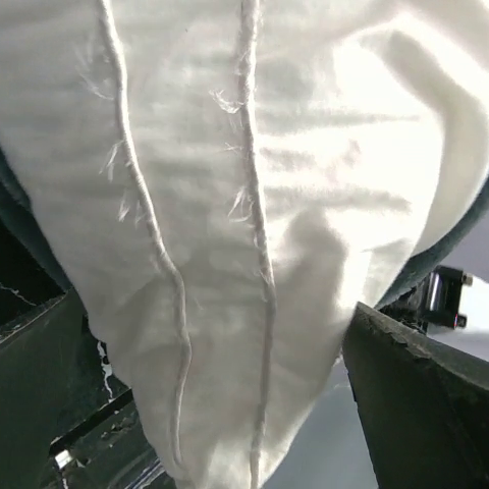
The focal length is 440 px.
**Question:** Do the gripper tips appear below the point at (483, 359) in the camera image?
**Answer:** no

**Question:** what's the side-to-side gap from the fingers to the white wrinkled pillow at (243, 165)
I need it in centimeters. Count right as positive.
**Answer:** 1.0

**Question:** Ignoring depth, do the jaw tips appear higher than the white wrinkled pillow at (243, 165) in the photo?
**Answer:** no

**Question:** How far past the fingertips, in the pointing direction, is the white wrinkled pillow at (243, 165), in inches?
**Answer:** 0.3

